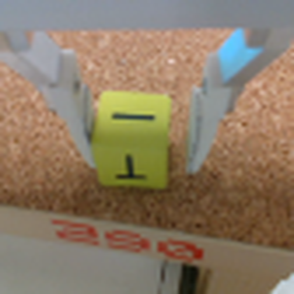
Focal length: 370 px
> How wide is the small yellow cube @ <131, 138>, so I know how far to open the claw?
3.2cm
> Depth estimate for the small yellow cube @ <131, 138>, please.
16.2cm
